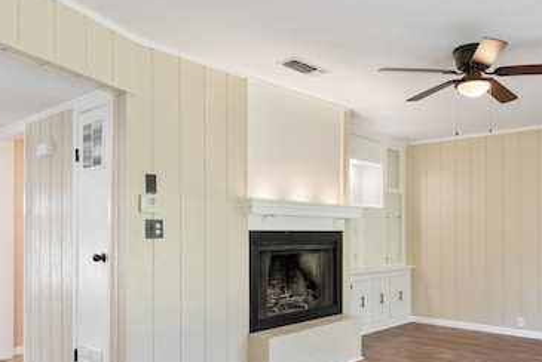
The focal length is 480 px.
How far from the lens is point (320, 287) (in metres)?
5.01

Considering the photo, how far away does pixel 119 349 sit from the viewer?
354 cm

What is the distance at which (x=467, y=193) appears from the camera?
21.1ft

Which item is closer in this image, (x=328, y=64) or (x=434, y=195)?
(x=328, y=64)

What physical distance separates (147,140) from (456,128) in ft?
13.5

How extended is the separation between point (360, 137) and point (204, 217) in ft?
10.3

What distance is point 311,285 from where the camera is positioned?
196 inches

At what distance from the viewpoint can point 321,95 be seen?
16.0 ft

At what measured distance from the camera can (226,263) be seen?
13.5 ft

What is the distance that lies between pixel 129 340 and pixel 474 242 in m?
4.72

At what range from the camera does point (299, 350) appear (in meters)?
4.19

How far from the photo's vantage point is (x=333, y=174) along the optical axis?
203 inches

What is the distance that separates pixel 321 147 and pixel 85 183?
2.26 m

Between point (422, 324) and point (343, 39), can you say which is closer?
point (343, 39)

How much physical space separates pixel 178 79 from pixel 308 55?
1.02 meters

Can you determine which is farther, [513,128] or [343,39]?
[513,128]

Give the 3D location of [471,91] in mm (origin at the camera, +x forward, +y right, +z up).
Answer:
(3386, 1466, 655)

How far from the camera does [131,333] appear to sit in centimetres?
349

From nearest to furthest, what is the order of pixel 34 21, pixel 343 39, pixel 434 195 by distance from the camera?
pixel 34 21, pixel 343 39, pixel 434 195

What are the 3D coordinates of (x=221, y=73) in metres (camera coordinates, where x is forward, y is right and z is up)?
(4.20, -0.39, 0.90)

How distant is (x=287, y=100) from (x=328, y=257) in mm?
1697

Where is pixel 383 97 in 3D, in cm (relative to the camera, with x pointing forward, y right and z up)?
(479, 115, 84)

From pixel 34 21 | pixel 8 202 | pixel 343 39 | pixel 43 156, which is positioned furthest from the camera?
pixel 8 202
